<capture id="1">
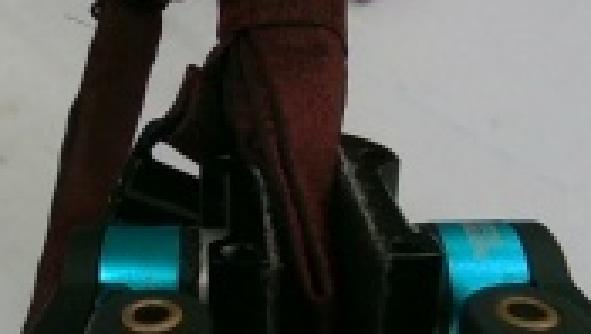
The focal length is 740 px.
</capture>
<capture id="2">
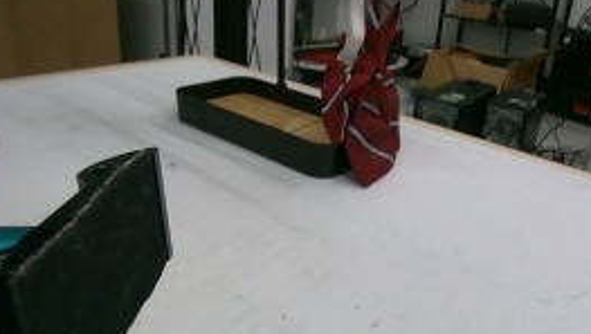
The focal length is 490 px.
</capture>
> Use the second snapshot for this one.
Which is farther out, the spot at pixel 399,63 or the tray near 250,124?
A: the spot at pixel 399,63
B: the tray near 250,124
A
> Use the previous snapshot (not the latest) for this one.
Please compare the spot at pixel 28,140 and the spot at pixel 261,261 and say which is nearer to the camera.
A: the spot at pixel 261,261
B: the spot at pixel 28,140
A
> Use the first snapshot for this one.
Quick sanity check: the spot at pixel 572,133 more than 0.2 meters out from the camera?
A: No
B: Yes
B
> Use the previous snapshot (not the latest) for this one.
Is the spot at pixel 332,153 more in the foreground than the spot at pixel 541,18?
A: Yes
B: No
A
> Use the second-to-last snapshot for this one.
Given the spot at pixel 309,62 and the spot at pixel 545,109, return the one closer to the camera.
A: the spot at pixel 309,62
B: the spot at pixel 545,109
A
